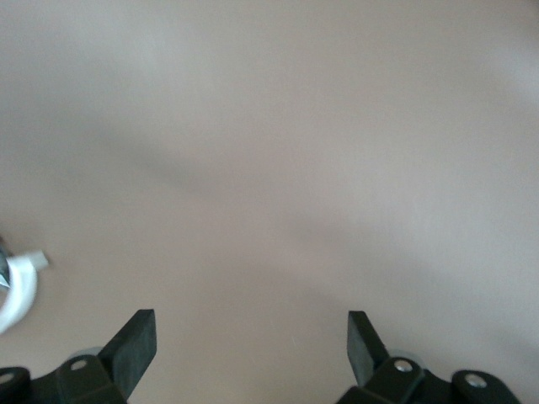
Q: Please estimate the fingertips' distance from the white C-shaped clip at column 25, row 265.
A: Around 35.1 cm.
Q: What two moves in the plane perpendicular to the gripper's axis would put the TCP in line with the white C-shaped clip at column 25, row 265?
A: 27.8 cm left and 2.7 cm down.
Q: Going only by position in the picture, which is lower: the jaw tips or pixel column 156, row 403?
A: Pixel column 156, row 403.
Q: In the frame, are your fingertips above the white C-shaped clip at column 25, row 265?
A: No.
